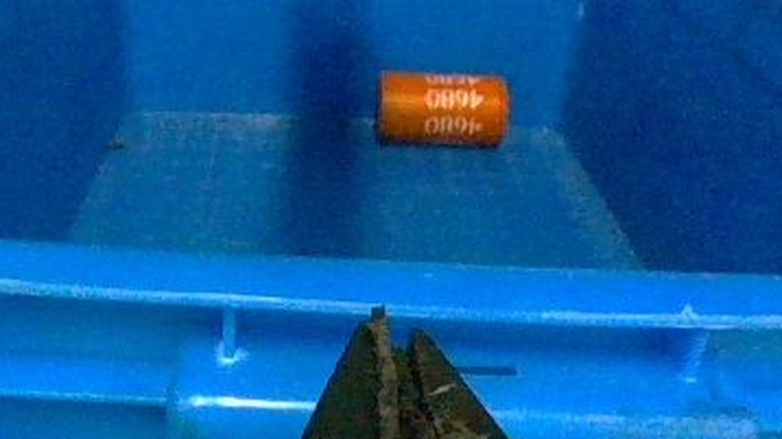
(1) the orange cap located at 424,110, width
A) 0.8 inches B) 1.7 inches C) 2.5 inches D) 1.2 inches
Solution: B)
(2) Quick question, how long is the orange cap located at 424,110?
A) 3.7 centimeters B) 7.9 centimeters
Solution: B)
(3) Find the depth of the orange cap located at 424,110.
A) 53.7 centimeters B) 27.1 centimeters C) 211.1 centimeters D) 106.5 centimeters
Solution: A)
